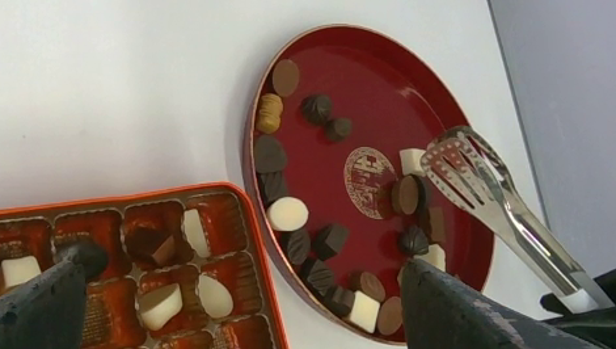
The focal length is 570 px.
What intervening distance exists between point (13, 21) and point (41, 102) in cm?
6.1

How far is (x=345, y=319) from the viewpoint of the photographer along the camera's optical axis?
0.464 m

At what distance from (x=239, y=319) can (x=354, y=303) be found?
11.9 centimetres

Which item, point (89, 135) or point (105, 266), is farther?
point (89, 135)

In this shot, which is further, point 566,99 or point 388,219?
point 566,99

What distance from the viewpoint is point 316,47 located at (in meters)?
0.547

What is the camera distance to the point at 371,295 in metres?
0.485

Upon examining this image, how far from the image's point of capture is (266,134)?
18.06 inches

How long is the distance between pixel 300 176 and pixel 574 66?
1.588 feet

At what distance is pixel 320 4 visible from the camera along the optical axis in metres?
0.581

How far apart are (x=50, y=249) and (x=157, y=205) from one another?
7.3 cm

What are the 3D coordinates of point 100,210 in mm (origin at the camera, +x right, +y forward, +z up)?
(-127, 332, -22)

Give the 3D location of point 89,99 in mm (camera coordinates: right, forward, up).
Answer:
(-158, 397, 54)

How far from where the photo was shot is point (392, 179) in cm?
56.5

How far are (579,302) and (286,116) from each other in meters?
0.269

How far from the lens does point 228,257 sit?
1.265 ft

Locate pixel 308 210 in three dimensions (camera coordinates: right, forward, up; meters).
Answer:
(-0.001, 0.487, -0.031)

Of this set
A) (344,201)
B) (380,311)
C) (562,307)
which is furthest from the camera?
(344,201)

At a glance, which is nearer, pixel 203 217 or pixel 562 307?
pixel 203 217

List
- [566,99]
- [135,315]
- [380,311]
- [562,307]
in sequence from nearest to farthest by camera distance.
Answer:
[135,315] → [562,307] → [380,311] → [566,99]

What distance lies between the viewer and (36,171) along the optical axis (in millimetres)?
359

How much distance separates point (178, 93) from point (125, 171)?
0.271ft

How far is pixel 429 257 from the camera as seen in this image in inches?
21.09
